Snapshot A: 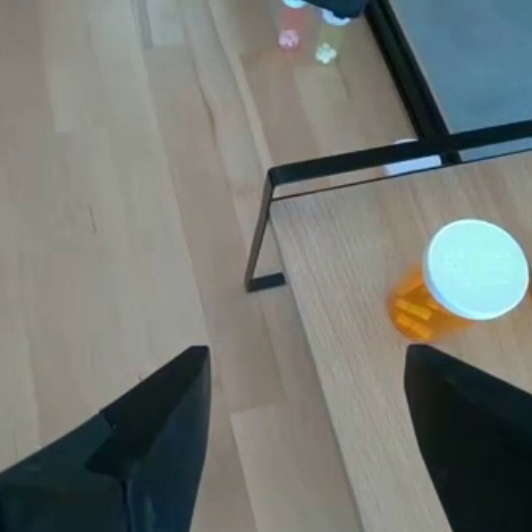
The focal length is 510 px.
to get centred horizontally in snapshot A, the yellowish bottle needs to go left.
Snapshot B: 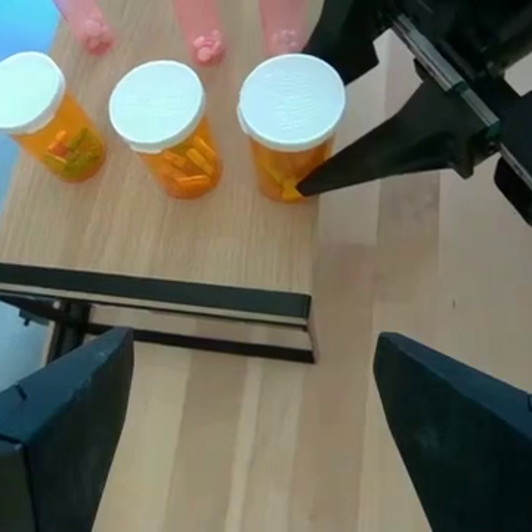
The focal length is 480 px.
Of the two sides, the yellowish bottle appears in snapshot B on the left.
